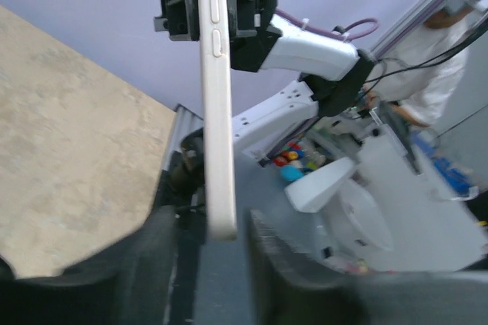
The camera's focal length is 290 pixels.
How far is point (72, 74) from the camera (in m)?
0.64
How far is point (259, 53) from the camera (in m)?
0.35
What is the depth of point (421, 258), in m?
2.11
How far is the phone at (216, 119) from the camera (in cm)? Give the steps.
Real span ≈ 1.1 cm
Edges: (203, 120), (231, 119)
Span in the image = √((231 - 203)² + (120 - 119)²) = 28 px
Depth = focal length · real span / span in the image = 290 · 1.1 / 28 = 11.4 cm
